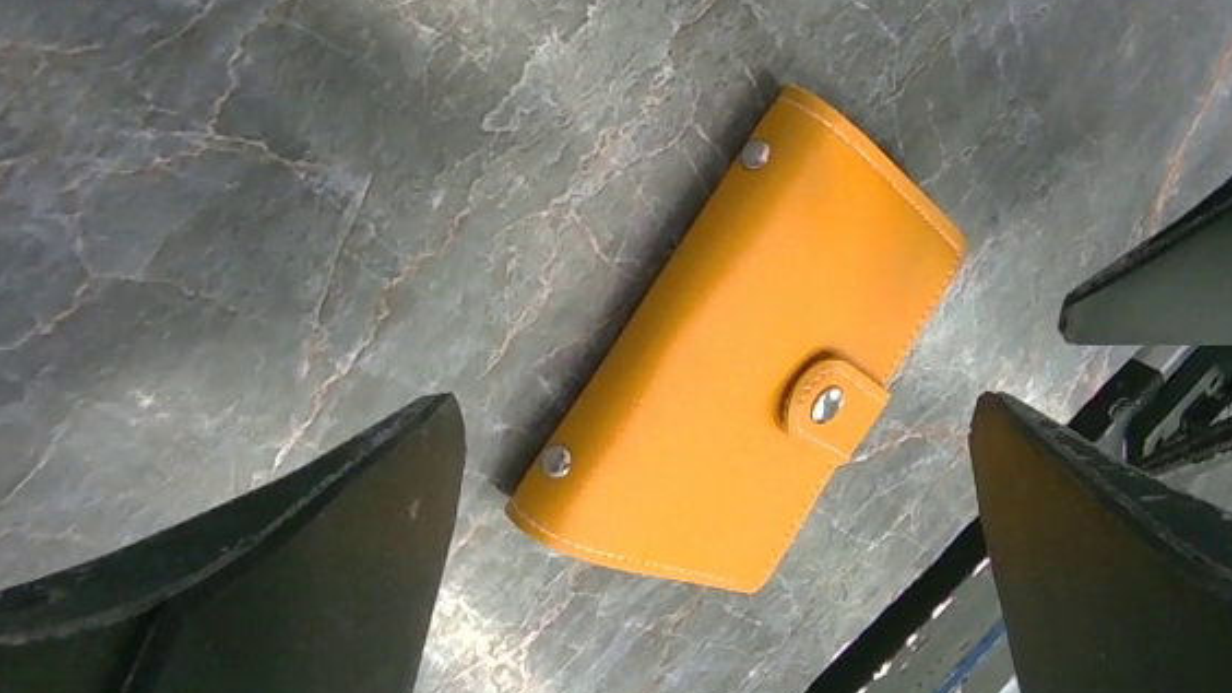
From the camera, how far is the wallet at (x=728, y=407)? Around 203mm.
Tell me how long the wallet at (x=728, y=407) is, end to end. Around 104mm.
